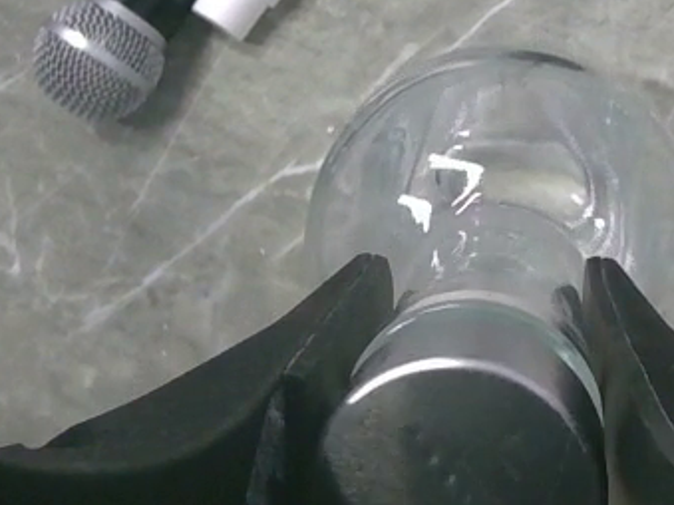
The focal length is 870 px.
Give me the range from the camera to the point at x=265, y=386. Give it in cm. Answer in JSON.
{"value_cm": 9.3}
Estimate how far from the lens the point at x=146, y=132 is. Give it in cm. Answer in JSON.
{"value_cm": 40.7}
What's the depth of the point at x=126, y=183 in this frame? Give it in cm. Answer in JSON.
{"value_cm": 40.4}
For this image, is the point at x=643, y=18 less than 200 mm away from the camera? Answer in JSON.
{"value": false}
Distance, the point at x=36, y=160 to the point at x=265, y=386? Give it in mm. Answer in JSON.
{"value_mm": 361}
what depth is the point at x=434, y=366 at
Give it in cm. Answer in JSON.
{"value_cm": 9.3}
